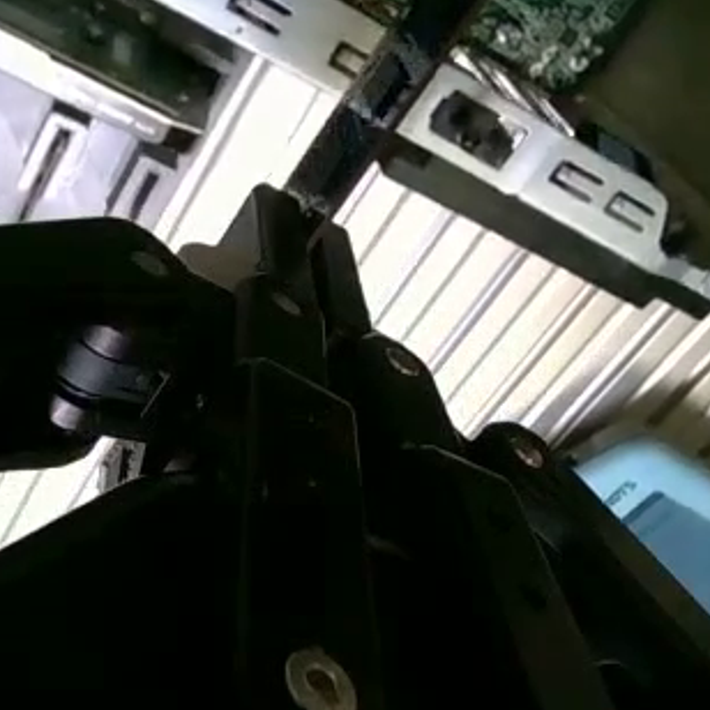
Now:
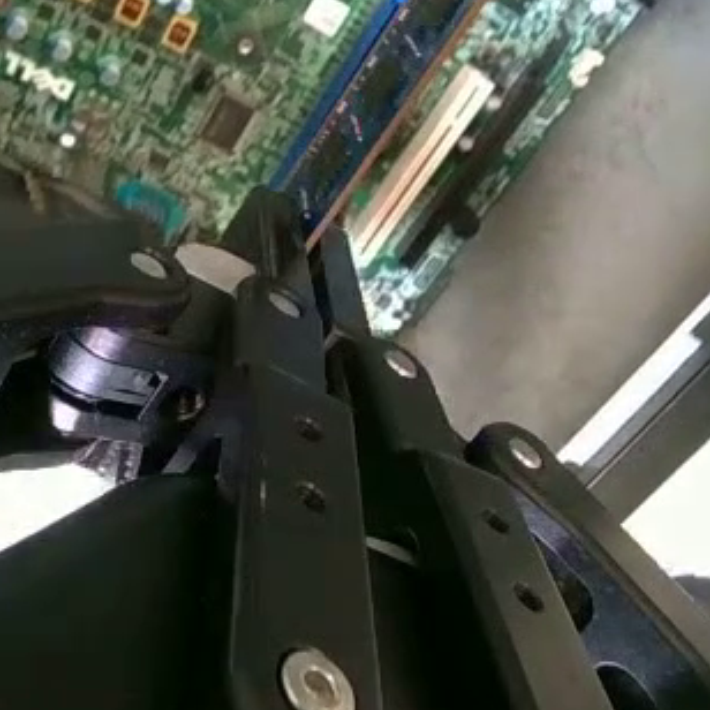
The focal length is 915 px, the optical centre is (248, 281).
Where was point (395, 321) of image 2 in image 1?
[580, 62]
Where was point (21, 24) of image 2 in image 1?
out of view
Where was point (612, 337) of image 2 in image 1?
out of view
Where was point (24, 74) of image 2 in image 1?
out of view
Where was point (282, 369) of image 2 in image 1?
on the gripper
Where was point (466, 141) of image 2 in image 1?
out of view
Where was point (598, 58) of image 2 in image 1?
out of view
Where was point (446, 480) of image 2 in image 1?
on the gripper
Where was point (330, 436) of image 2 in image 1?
on the gripper
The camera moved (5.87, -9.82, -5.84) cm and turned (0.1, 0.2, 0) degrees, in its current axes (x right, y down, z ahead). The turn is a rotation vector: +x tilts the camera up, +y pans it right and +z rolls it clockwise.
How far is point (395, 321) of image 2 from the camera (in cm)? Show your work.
Same point in image 1: (580, 62)
Lens distortion: small
With the camera's turn undone = (580, 62) rotated by (-0.1, -0.2, 0) degrees = (576, 64)
Parallax in y = 64 - 321 = -257 px
Pixels from centre = 64 - 281 = -217 px
Depth = (focal length · move down - pixels from centre · move ahead) / parallax = (915 · (-9.82) - (-217) · (-5.84)) / (-257) = (-8985.3 - 1267.28) / (-257) = -10252.58 / (-257) = 39.9 cm
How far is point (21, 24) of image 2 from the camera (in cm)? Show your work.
Same point in image 1: out of view, so can't triangulate
Depth ≈ 31.5 cm
